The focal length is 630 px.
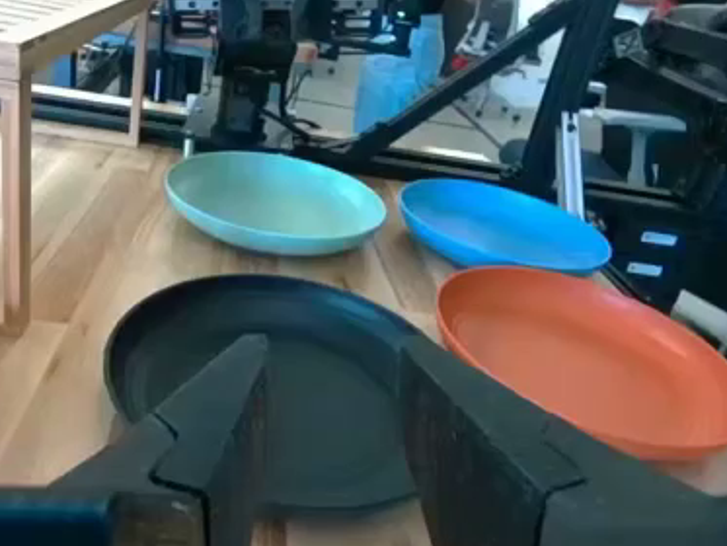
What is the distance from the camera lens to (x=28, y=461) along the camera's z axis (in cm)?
27.6

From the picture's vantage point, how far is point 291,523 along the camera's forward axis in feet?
0.932

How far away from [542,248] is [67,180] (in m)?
0.460

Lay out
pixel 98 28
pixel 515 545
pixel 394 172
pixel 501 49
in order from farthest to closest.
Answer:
pixel 394 172
pixel 501 49
pixel 98 28
pixel 515 545

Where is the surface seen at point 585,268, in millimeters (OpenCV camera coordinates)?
(186, -5, 562)

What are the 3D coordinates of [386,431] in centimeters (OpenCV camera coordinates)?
(1.1, 8.5, 34.5)

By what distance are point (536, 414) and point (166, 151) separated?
67.6 cm

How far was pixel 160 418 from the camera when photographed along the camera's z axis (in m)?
0.071

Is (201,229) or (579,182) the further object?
(579,182)

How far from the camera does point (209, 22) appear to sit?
534 mm

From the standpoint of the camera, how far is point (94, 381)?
334 millimetres

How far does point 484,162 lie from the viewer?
826 millimetres

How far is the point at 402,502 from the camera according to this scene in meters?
0.283

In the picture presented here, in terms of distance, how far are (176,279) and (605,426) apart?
0.978 ft

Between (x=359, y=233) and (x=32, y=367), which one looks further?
(x=359, y=233)

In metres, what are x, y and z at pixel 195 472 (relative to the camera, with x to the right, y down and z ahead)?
(-0.016, 0.019, 0.060)

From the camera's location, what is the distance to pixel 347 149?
0.746 metres

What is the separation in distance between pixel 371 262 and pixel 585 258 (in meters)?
0.200

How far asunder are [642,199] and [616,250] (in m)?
0.069

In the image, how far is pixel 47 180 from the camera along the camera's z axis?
55.5cm

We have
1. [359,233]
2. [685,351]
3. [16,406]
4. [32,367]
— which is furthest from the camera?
[359,233]

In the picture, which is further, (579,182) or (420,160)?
(420,160)

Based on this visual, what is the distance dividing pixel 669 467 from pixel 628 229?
0.501 metres
